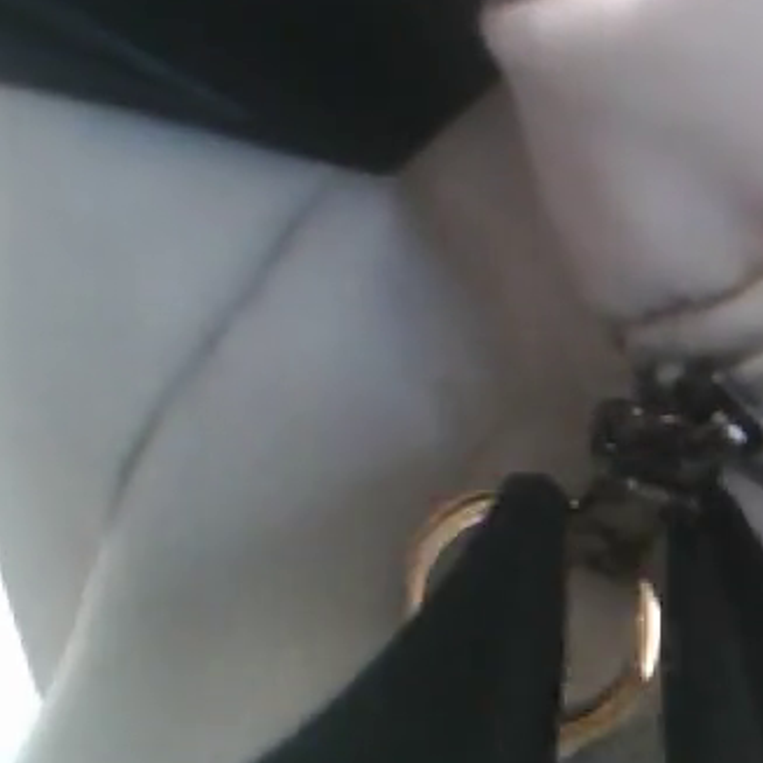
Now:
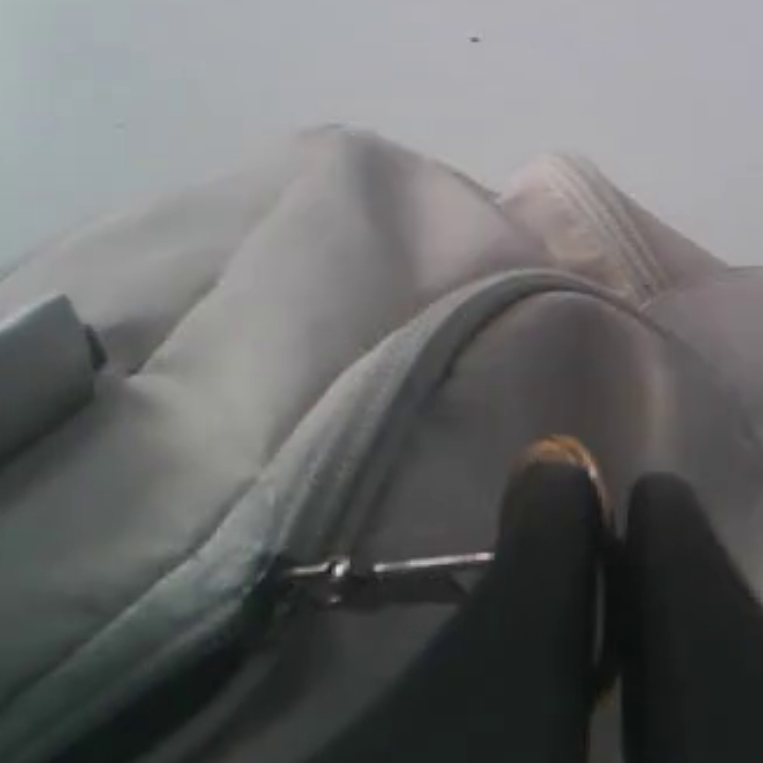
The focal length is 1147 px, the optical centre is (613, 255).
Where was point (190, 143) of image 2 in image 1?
out of view
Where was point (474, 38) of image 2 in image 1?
out of view
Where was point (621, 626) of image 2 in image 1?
on the gripper
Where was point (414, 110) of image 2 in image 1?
out of view
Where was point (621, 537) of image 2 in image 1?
on the gripper
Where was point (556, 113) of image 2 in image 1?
out of view
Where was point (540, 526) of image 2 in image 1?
on the gripper
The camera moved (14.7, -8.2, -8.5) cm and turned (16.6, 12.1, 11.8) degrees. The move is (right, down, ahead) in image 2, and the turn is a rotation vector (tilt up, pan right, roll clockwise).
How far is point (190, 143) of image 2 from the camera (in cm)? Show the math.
Same point in image 1: out of view, so can't triangulate
Estimated depth ≈ 45.1 cm
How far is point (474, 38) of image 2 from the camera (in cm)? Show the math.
Same point in image 1: out of view, so can't triangulate
Estimated depth ≈ 48.5 cm
